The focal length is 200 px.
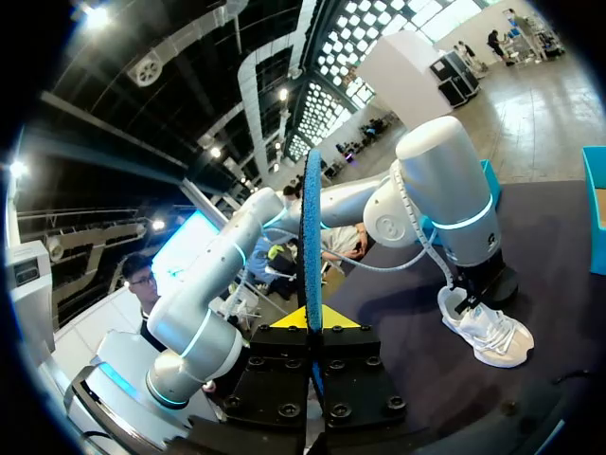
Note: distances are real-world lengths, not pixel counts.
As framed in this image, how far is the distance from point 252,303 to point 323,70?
763.1 centimetres

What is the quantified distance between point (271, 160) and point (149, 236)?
5.575 metres

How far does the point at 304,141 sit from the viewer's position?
24.063ft

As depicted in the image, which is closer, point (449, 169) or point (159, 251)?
point (449, 169)

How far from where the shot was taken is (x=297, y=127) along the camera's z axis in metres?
7.246

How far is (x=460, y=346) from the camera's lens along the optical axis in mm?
326

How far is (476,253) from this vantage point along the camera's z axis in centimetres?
19.7

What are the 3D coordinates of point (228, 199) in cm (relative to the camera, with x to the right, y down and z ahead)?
(-343.4, -130.7, 718.6)

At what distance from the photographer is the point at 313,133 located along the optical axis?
7290 mm

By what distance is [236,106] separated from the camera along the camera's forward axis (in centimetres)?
498.5

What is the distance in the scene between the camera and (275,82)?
202.24 inches

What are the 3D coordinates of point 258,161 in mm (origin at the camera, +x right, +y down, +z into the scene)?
(-2216, -2742, 7103)

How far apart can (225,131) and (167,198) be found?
3.148 m

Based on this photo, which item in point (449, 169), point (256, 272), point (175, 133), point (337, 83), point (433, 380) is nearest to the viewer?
point (449, 169)

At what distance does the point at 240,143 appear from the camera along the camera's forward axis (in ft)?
21.904

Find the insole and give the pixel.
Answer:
(311,237)

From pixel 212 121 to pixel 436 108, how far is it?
6593 mm

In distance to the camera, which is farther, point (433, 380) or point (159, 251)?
point (159, 251)
